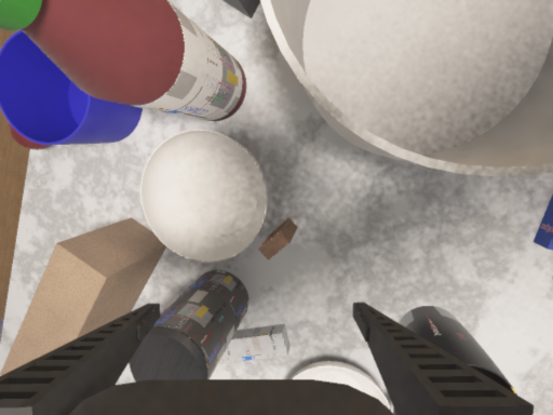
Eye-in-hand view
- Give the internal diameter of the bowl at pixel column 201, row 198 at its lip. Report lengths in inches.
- around 5 inches
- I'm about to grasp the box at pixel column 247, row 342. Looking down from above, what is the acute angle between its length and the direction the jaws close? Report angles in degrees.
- around 14 deg
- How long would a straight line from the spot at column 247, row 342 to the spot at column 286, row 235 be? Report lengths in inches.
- around 5 inches
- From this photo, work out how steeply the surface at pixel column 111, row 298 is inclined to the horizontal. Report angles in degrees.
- around 90 deg
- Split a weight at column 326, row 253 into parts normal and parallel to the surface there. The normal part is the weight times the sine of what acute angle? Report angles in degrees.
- around 90 deg
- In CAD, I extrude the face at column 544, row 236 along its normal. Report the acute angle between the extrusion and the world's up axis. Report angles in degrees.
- around 90 deg
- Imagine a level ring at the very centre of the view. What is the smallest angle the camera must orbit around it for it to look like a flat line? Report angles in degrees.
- around 75 deg
